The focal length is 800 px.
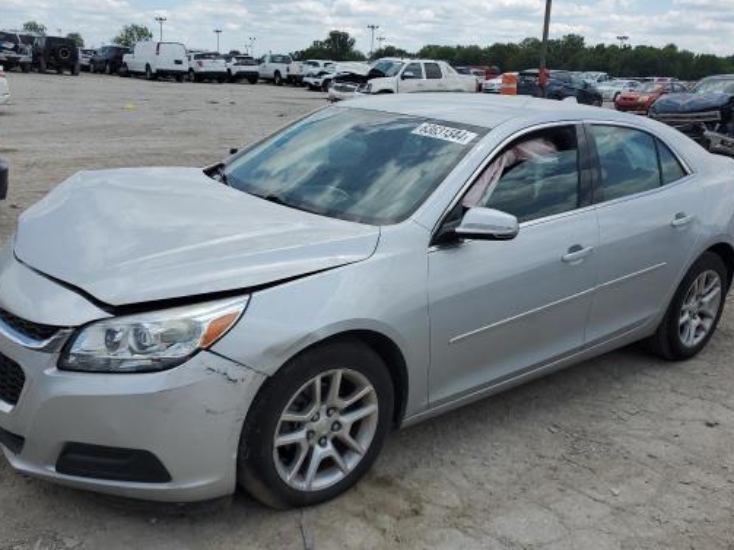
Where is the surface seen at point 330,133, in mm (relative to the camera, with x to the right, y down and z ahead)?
(-191, -737, 4195)

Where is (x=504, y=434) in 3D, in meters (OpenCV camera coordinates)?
(0.68, 0.79, 3.96)

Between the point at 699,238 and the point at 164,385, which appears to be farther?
the point at 699,238

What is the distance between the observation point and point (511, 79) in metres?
25.6

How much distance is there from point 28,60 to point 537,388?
41.9 meters

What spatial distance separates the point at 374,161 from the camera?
3.79 metres

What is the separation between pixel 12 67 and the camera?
41.0 meters

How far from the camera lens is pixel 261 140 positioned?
14.9ft

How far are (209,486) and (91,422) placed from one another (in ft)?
1.55

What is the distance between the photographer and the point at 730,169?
16.8 feet

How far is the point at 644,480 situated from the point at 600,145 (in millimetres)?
1742

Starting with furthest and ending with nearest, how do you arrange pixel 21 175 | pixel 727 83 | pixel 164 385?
1. pixel 727 83
2. pixel 21 175
3. pixel 164 385

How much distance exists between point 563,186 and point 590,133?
42cm

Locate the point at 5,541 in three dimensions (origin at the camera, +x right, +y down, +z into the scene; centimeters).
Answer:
(-131, 97, 287)

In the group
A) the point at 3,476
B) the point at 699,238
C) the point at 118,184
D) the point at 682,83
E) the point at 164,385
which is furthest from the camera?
the point at 682,83

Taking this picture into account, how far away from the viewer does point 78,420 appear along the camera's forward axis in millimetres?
2692

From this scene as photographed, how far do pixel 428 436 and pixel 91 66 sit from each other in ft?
160

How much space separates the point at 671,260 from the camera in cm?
452

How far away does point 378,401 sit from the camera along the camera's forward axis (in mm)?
3233

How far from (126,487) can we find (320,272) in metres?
1.04

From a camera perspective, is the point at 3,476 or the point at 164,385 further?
the point at 3,476

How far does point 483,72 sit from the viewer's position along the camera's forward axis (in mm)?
54155

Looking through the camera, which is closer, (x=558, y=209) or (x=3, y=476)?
(x=3, y=476)
